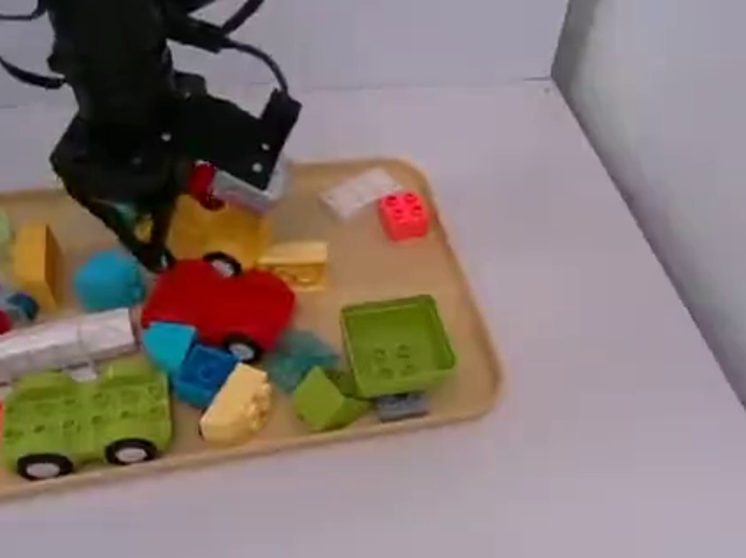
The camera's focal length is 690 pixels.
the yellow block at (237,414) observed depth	41.1 centimetres
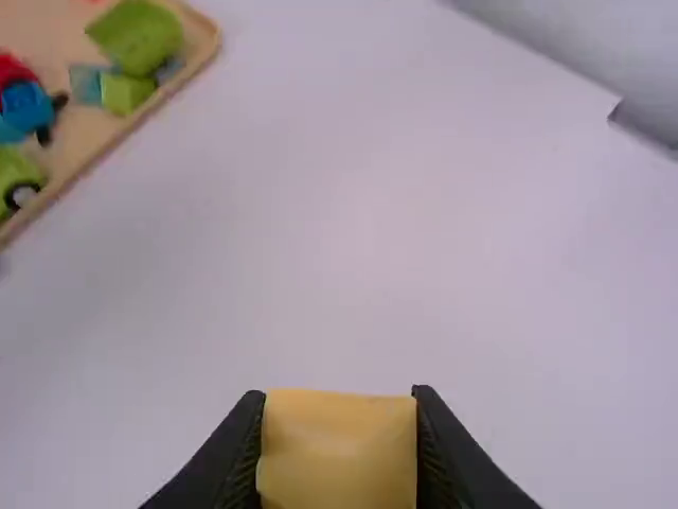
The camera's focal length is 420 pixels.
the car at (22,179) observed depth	33.9 centimetres
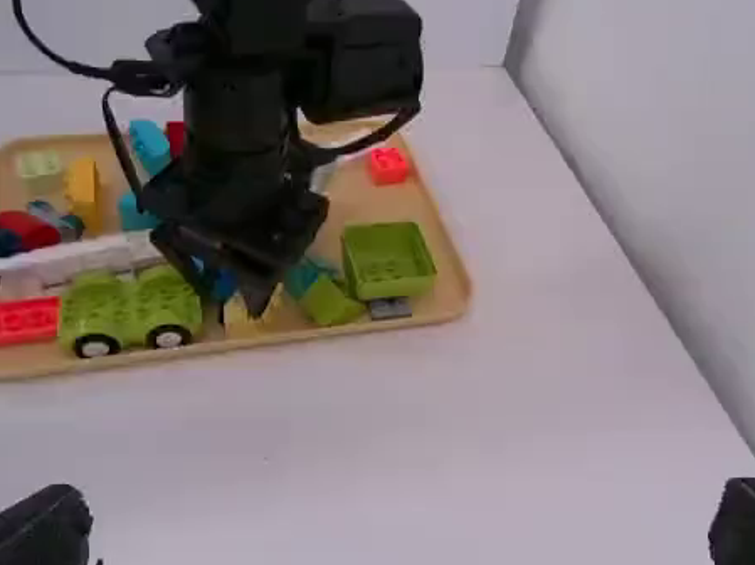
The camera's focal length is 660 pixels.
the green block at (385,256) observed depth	52.0 centimetres
